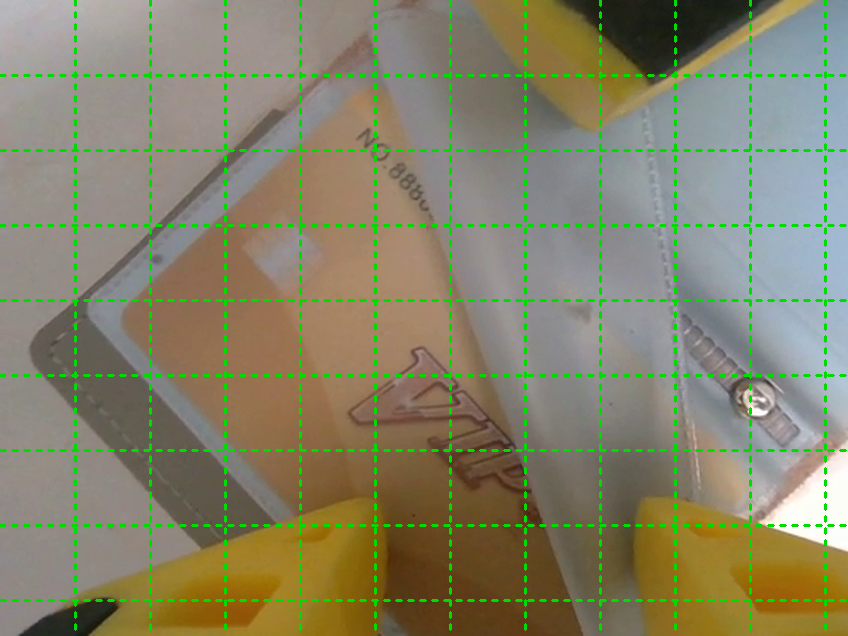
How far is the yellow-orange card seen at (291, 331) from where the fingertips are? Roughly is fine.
~2 in
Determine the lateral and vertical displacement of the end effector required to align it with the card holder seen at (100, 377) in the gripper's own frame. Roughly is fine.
Left: 3 in and up: 0 in
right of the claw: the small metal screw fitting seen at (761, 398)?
Yes
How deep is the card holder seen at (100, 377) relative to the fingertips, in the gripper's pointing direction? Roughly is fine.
~1 in
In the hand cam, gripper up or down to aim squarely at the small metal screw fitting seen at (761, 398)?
Up
